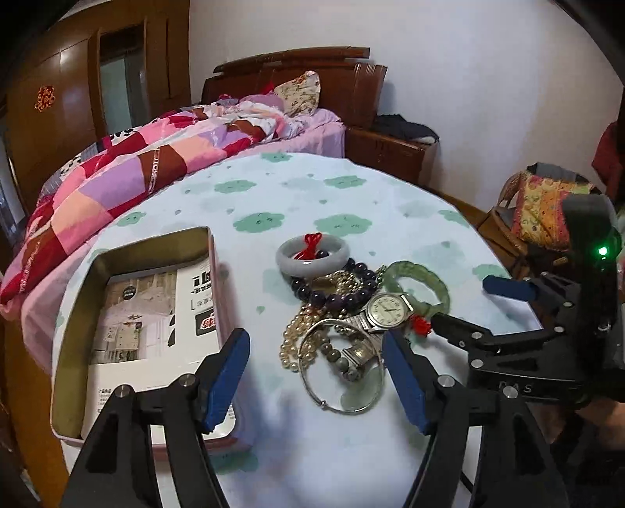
Give a pixel on the wristwatch, and its distance along the optical axis in cm. It may not be in the frame, in which case answer 'skip'.
(387, 311), 18.8 centimetres
Check: the surface at (232, 149) nearer than 70 centimetres to camera?
No
how far away is the patchwork quilt @ (129, 168) from the camera in this shot
[cm]
It may not be in the frame, in which case answer 'skip'.
60.6 centimetres
Out of the surface at (268, 101) and the cloth-covered table @ (313, 187), which is closer in? It may not be in the frame, in which case answer 'skip'.
The cloth-covered table @ (313, 187)
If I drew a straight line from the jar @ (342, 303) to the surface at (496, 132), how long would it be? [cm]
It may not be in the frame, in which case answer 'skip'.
skip
Estimate how far from the lens the wooden nightstand is. [cm]
It may not be in the frame, in which case answer 'skip'.
127.0 centimetres
